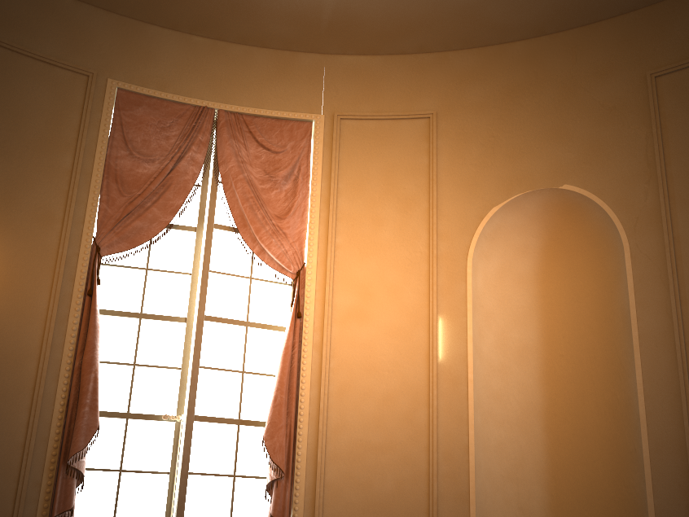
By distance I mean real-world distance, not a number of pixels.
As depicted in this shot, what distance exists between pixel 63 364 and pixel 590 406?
10.2 feet

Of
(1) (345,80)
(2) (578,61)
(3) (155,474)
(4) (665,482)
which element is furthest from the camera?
(1) (345,80)

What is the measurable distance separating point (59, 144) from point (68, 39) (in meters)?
0.73

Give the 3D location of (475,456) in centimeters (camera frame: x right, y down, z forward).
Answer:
(75, 114, 412)

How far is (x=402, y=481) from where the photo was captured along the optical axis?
4.13 m

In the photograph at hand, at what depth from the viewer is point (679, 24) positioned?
174 inches

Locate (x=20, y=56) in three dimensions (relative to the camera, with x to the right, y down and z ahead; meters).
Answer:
(-1.96, -1.22, 4.44)

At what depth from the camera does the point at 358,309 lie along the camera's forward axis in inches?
178

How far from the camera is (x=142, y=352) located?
4.45 meters

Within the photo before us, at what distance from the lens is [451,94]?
4961 mm

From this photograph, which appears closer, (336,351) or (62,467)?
(62,467)

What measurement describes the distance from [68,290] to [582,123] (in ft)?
10.8

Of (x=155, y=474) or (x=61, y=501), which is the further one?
(x=155, y=474)

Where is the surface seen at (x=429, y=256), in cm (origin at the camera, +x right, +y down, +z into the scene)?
(54, -1, 459)

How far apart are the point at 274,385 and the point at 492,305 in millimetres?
1486

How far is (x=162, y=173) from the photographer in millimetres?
4557

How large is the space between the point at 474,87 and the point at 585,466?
2561 mm

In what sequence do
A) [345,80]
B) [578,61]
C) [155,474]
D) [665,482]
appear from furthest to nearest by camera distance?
[345,80], [578,61], [155,474], [665,482]

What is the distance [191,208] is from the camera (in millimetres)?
4840

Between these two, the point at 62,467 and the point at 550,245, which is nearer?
the point at 62,467

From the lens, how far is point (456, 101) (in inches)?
194

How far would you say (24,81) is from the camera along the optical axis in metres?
4.41

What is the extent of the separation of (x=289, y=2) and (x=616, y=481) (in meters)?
3.55
